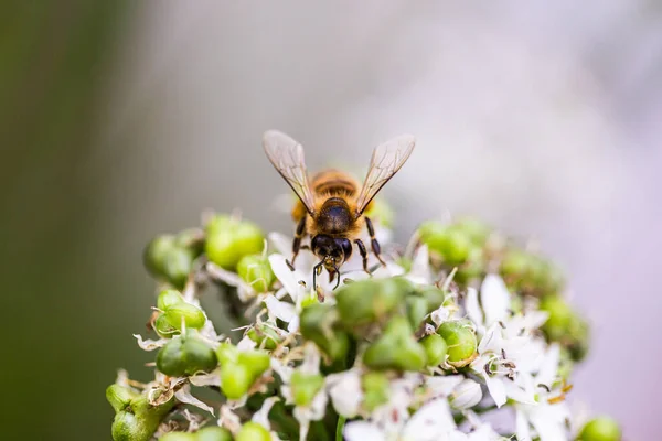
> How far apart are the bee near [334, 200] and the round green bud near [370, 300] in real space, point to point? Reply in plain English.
Somewhere around 2.8 cm.
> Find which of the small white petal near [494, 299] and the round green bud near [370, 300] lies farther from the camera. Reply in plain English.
That's the small white petal.
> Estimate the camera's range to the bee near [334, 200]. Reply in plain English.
About 13.2 cm from the camera.
